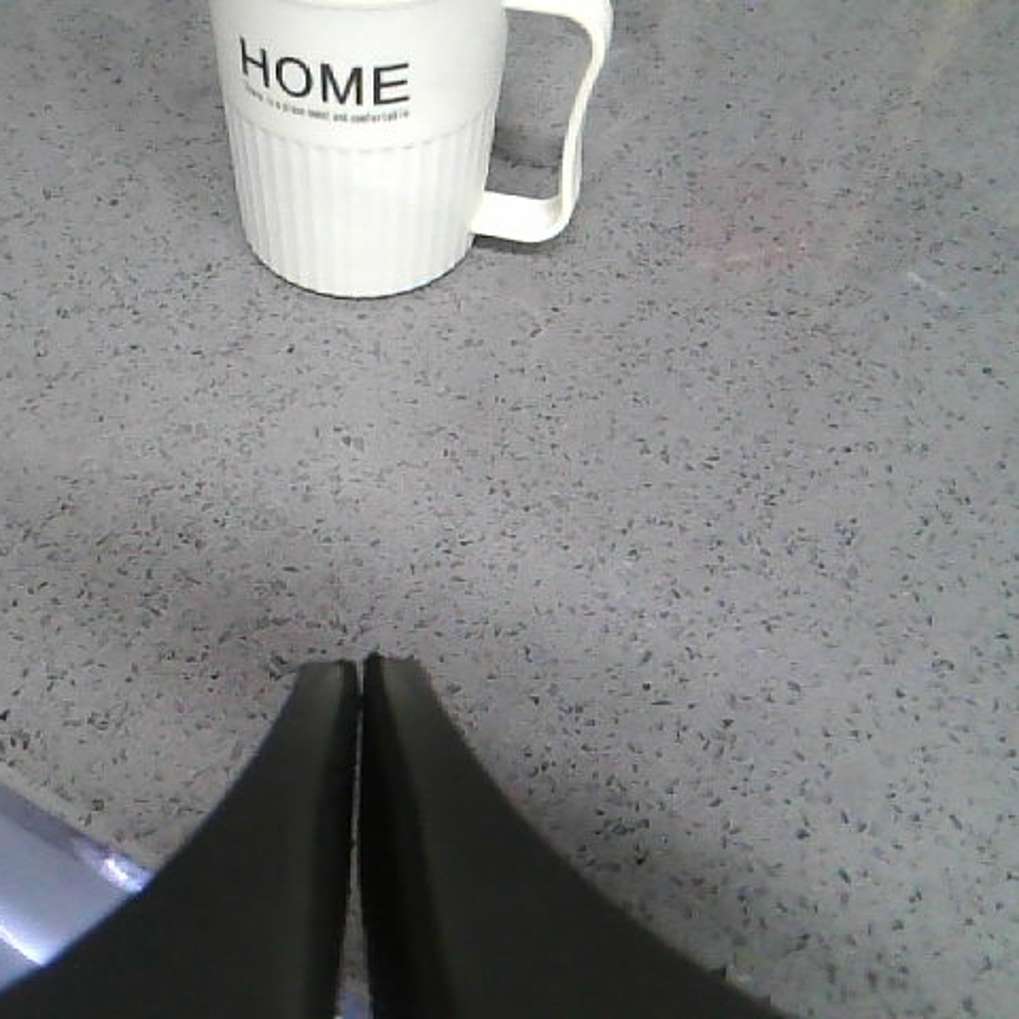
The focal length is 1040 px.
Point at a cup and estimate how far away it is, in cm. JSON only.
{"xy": [359, 100], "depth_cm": 26.3}
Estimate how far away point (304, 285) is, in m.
0.318
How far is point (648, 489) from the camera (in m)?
0.274
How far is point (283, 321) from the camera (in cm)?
31.4
